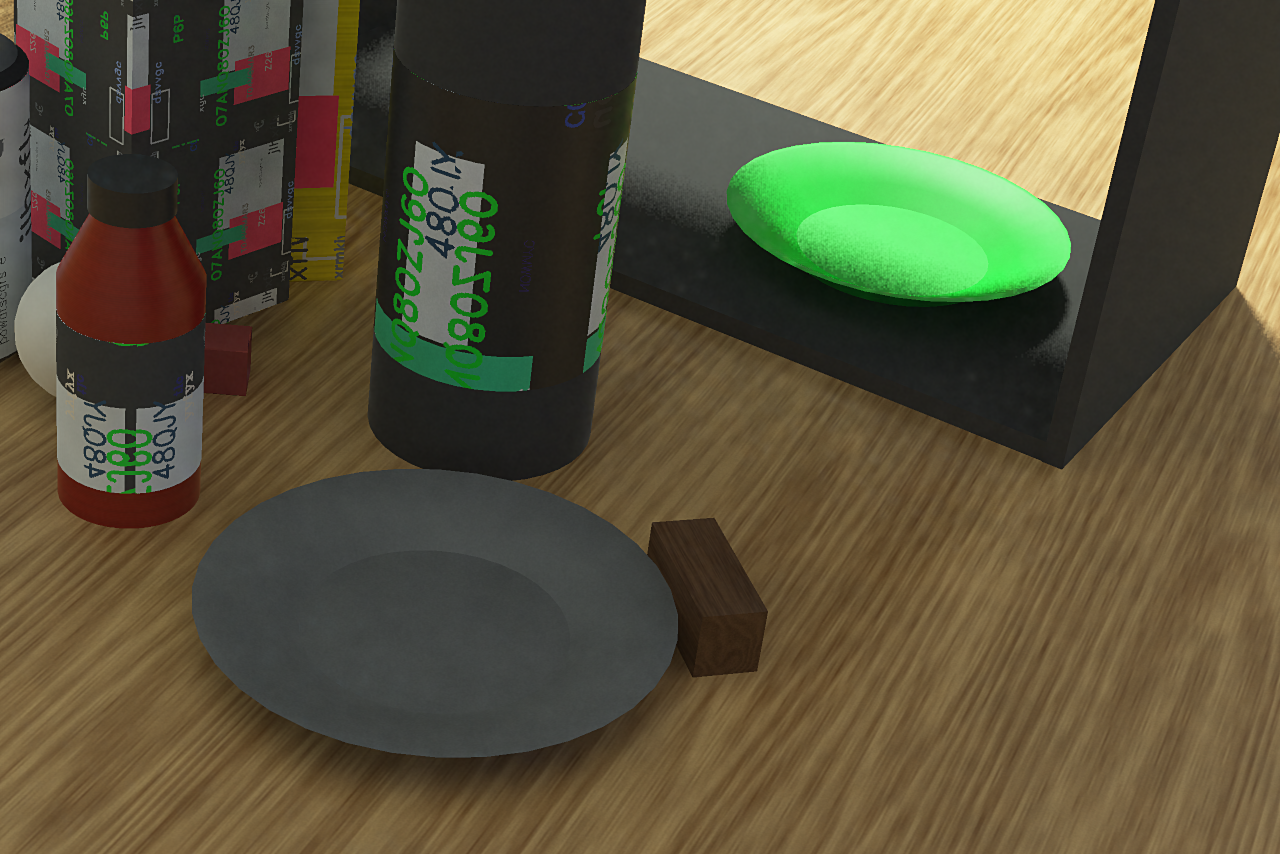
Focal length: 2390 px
Is the block seen at <227, 359> further back in the scene than the plate seen at <898, 223>? Answer in JSON.

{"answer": false}

Give the depth of the bottle seen at <130, 352> relative to the camera. [inches] No need to be exact. Answer in JSON.

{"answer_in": 32}

Is the spot at pixel <290, 621> more than 24 inches from where the picture was taken? Answer in JSON.

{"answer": true}

distance the plate seen at <898, 223> and the block seen at <227, 359>
[inches] No need to be exact. Answer in JSON.

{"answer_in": 13}

Give the 3D distance separating the bottle seen at <130, 352> and the spot at pixel <1254, 552>. [inches] No need to be exact. Answer in JSON.

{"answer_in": 17}

Next: depth of the spot at pixel <1254, 552> minus depth of the spot at pixel <5, 793>. [inches] No need to be exact. Answer in JSON.

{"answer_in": 8}

